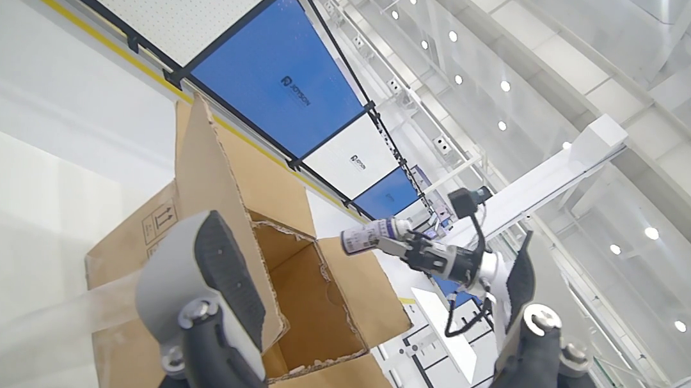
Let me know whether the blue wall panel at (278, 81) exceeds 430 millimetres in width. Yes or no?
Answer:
yes
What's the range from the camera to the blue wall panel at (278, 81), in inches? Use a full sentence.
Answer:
Measured from the camera, the blue wall panel at (278, 81) is 96.0 inches away.
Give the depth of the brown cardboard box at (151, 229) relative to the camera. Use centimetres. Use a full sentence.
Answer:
The range from the camera to the brown cardboard box at (151, 229) is 30.5 centimetres.
